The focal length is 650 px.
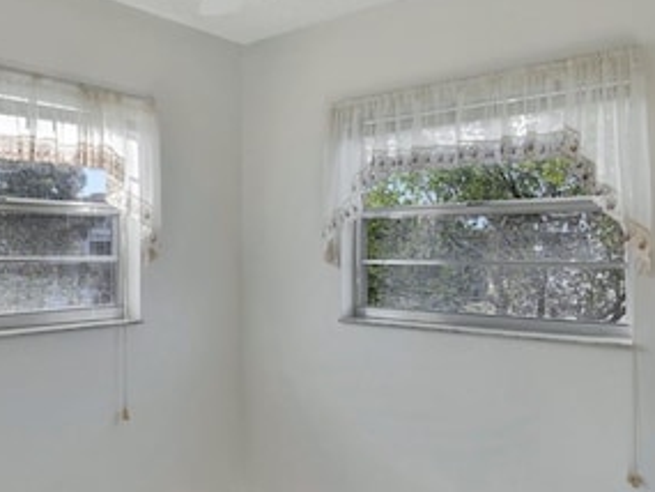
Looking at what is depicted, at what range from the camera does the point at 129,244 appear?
2.95 meters

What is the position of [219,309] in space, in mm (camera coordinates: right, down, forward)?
(-573, 331, 3339)

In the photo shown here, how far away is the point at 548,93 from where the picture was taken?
8.00 feet

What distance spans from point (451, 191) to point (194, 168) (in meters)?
1.28

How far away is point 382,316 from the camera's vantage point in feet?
9.93

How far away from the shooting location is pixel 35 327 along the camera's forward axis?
2542 millimetres

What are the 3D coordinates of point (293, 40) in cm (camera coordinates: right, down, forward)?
(-18, -104, 327)

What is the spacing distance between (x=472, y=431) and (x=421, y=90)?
1408 mm

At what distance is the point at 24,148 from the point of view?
7.99ft

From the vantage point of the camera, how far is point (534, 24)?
254 centimetres

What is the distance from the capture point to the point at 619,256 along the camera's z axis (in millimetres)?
2424

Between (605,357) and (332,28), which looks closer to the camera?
(605,357)

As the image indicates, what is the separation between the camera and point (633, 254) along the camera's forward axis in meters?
2.26

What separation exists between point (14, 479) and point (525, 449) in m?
1.98

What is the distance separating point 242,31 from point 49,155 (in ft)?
4.06

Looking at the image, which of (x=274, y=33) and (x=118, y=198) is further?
(x=274, y=33)

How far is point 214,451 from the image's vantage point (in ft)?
10.8

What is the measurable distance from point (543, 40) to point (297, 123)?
1225mm

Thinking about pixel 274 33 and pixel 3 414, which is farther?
pixel 274 33

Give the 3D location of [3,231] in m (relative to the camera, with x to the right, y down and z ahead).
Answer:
(-1.30, -0.06, 2.50)

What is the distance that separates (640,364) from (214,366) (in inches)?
77.0

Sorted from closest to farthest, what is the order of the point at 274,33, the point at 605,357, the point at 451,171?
the point at 605,357
the point at 451,171
the point at 274,33

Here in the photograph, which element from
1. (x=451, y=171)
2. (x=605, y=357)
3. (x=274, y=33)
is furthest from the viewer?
(x=274, y=33)
